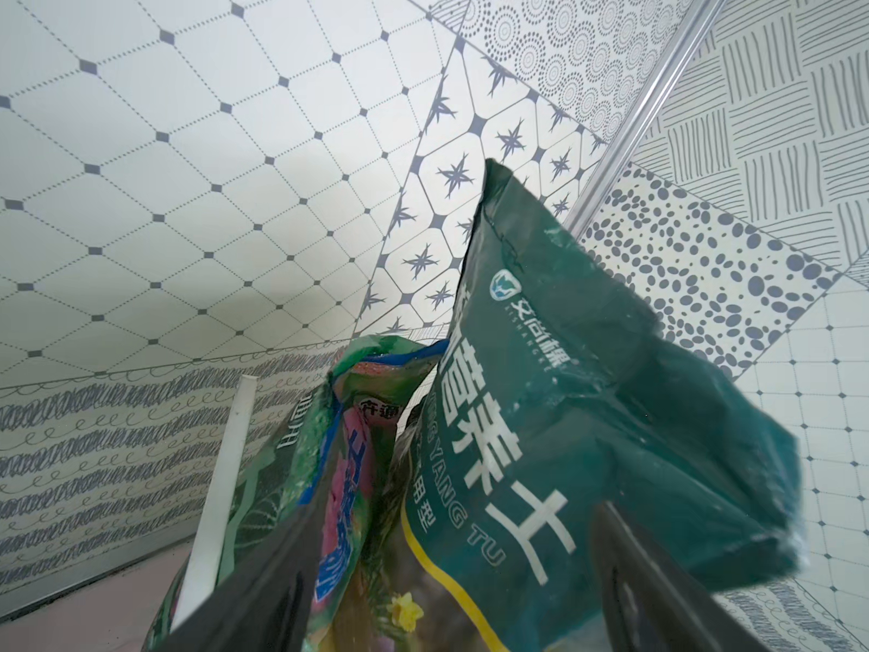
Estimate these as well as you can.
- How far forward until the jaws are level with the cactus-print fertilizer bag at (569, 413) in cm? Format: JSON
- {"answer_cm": 4.7}
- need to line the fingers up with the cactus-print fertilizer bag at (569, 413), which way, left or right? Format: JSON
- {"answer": "right"}
